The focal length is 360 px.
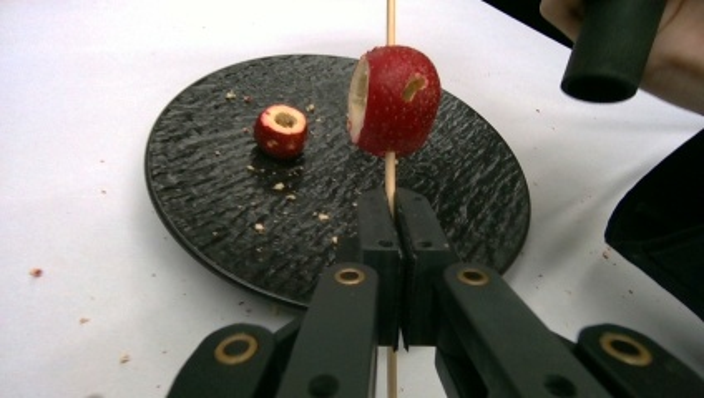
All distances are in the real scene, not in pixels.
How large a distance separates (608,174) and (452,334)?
270 millimetres

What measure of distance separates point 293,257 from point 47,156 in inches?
5.85

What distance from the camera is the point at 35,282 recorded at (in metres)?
0.145

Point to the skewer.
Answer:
(391, 171)

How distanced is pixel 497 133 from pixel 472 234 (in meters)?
0.091

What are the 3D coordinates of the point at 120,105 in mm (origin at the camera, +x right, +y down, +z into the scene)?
(-148, -60, 228)

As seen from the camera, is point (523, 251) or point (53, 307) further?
point (523, 251)

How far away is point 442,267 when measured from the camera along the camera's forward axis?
0.249 ft

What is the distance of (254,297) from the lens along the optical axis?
157mm

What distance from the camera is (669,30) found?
127 millimetres

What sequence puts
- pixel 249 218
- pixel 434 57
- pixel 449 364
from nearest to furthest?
pixel 449 364
pixel 249 218
pixel 434 57

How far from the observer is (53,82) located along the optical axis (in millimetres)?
232

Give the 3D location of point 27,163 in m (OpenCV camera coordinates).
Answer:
(-0.168, -0.019, 0.184)

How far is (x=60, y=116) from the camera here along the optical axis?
21.1 cm

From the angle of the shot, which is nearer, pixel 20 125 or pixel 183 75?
pixel 20 125

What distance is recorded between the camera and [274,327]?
14.9cm

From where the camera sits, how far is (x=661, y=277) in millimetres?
153

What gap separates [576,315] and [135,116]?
0.274 meters
